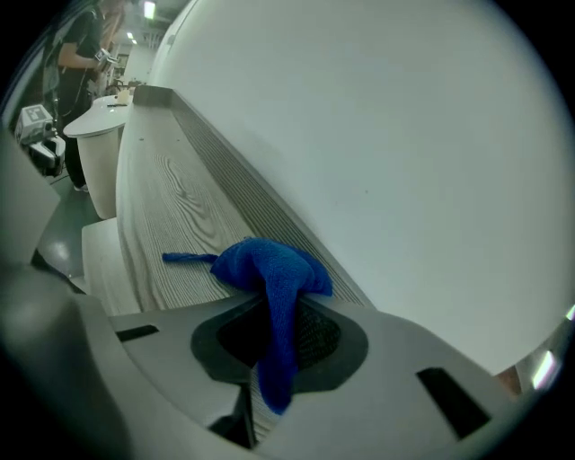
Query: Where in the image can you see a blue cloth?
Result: (x=274, y=270)
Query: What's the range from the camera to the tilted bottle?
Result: I can't answer that: there isn't a tilted bottle in the photo.
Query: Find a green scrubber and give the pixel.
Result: I can't see the green scrubber here.
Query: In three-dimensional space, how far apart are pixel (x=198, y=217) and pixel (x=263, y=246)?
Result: 8 centimetres
